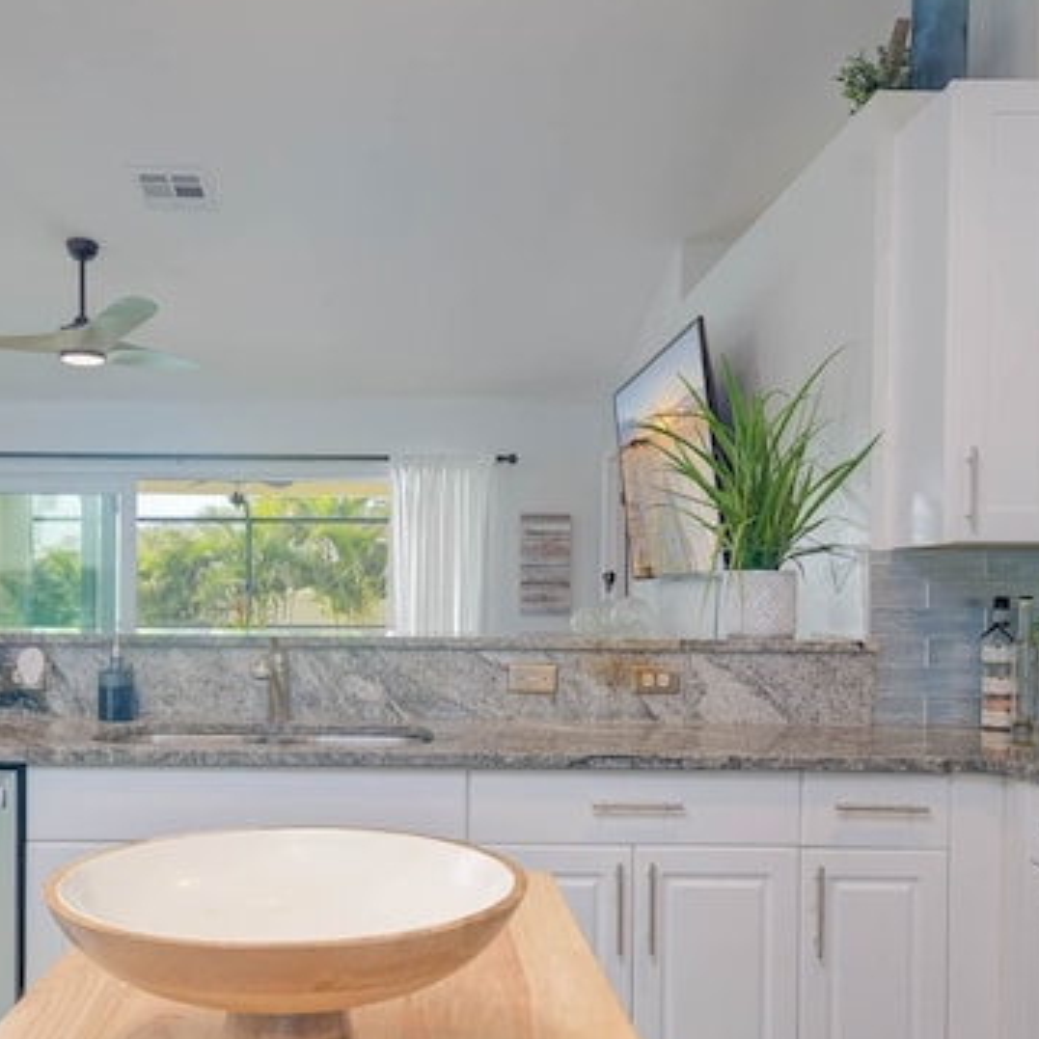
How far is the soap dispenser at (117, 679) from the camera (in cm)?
257.6
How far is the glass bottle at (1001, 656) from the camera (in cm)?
246.7
